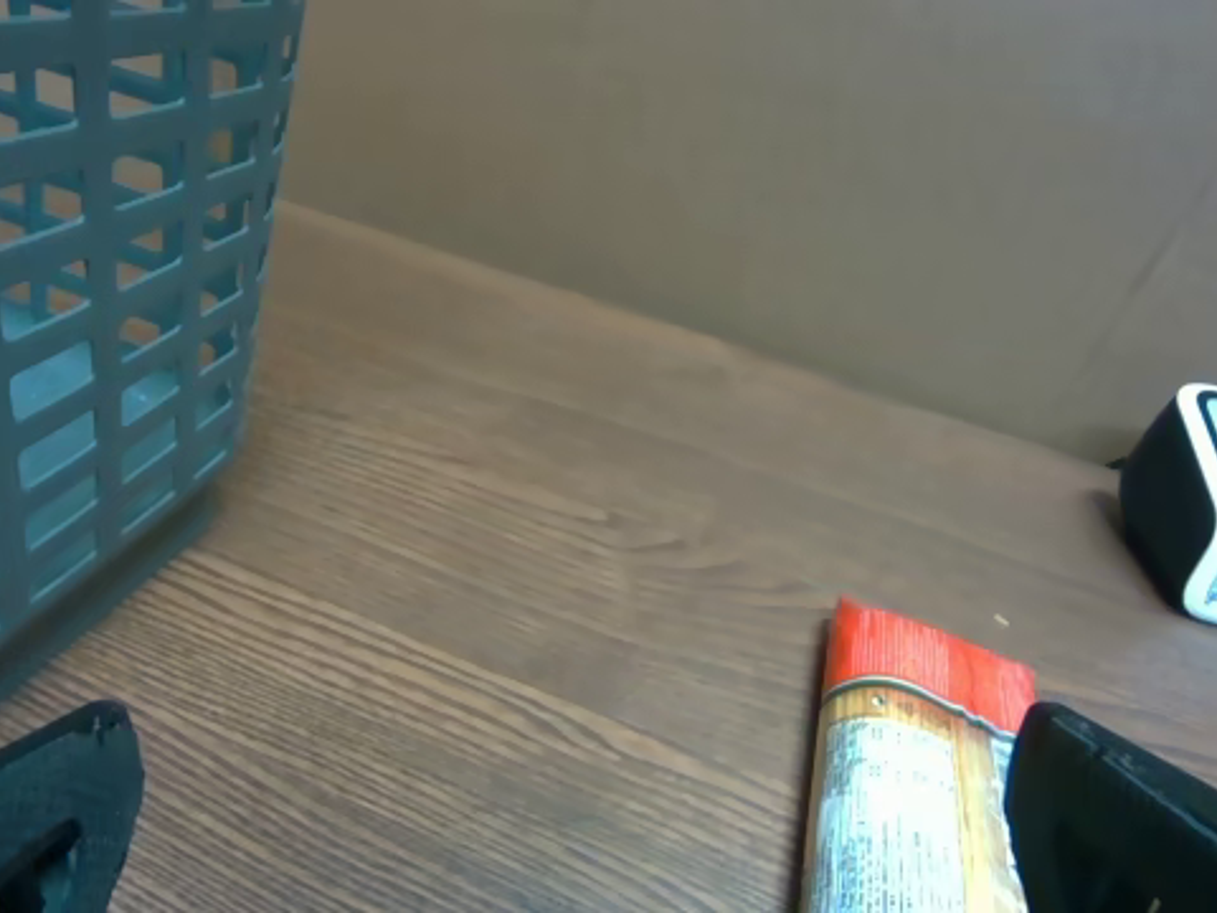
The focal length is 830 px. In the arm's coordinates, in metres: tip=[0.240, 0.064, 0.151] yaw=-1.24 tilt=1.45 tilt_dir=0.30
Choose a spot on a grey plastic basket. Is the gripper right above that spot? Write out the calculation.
Grey plastic basket: pixel (13, 153)
Where the gripper would land: below the image
Gap right in the image ≈ -0.119 m
Gap up in the image ≈ 0.115 m
Image right, in the arm's axes = (cos(yaw), sin(yaw)) = (cos(-1.24), sin(-1.24)) = (0.325, -0.946)
Image up, in the arm's axes = (-sin(yaw), cos(yaw)) = (0.946, 0.325)
Move = gap right · image right + gap up · image up = -0.119 · (0.325, -0.946) + 0.115 · (0.946, 0.325) = (0.070, 0.150) m
Goal = tip + move = (0.240, 0.064) + (0.070, 0.150) = (0.310, 0.214) m
Length of the move = √(0.070² + 0.150²) = 0.166 m
Lined up (within 0.02 m)? 0.166 ≥ 0.02, so no
